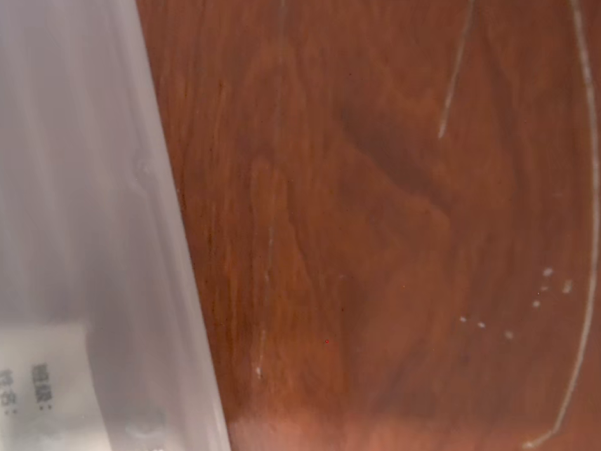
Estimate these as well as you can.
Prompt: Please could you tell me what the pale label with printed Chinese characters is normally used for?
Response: Writing the owner's class and name.

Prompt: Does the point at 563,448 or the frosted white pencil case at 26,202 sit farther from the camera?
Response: the point at 563,448

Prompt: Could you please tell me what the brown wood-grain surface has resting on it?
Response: A translucent, whitish plastic object with a label rests on the wood-grain surface, at the left of the view.

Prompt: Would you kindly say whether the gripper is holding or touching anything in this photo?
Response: No gripper fingers are clearly visible, and nothing is seen being held.

